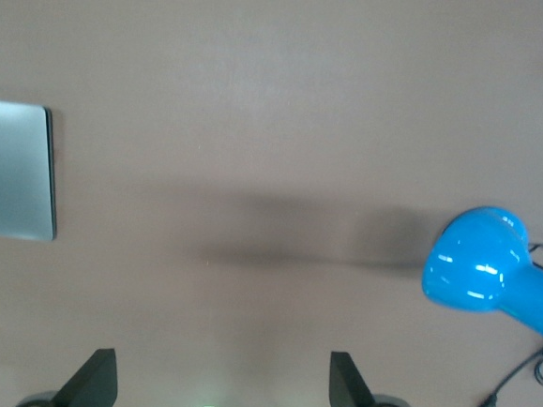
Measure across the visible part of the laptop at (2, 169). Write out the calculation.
Physical size: about 21.0 cm
Edges: (2, 101), (2, 234)
Size in pixels = 234 - 101 = 133 px
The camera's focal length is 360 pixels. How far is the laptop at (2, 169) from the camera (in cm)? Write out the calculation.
Distance from the camera = focal length * physical size / size in pixels = 360 * 21.0 / 133 = 56.8 cm
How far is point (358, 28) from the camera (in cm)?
50.4
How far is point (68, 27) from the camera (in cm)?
51.0
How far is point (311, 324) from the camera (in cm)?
63.4
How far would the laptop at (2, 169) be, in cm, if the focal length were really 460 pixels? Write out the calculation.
Distance from the camera = focal length * physical size / size in pixels = 460 * 21.0 / 133 = 72.6 cm
